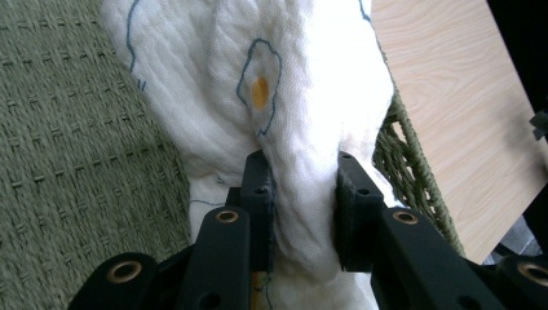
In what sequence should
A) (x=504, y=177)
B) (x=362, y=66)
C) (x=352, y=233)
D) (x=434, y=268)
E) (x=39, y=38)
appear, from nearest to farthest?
(x=434, y=268) < (x=352, y=233) < (x=362, y=66) < (x=39, y=38) < (x=504, y=177)

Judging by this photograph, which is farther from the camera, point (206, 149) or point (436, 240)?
point (206, 149)

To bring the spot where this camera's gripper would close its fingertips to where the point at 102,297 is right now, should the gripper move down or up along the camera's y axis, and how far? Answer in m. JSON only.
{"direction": "down", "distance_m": 0.018}

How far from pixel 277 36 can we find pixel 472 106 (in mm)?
486

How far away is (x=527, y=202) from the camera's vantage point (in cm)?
46.7

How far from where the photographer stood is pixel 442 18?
1.507ft

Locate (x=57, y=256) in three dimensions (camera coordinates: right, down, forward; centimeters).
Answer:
(-12.8, 6.0, 16.5)

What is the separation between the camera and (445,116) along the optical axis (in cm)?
40.3

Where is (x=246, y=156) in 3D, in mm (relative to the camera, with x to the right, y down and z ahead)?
(-11, 1, 107)

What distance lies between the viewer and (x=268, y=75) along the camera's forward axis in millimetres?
87

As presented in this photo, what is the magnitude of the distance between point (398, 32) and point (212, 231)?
1.376ft

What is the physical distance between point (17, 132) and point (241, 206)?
176 millimetres

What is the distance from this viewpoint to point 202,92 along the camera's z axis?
0.323 feet

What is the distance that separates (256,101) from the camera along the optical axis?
0.301 ft

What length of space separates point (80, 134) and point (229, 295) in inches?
7.32

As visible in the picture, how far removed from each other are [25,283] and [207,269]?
169 millimetres

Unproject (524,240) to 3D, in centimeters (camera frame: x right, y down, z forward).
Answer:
(138.4, 47.5, 154.3)

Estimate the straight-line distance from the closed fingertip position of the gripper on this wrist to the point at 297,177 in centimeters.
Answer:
3.0

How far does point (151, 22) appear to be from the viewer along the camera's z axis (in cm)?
9.3

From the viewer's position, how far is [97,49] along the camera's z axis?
0.20 metres

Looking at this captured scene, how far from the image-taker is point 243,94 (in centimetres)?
9.5

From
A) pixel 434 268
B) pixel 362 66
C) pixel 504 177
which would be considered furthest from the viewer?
pixel 504 177

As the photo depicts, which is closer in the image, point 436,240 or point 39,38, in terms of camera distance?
point 436,240

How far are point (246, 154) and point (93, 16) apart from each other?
0.18 meters

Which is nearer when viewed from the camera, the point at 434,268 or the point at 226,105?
the point at 434,268

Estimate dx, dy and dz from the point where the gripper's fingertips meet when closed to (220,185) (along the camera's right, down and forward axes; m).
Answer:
(-0.032, 0.005, 0.002)

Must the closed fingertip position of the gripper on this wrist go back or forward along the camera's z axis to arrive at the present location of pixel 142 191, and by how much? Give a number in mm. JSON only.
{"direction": "forward", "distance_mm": 81}
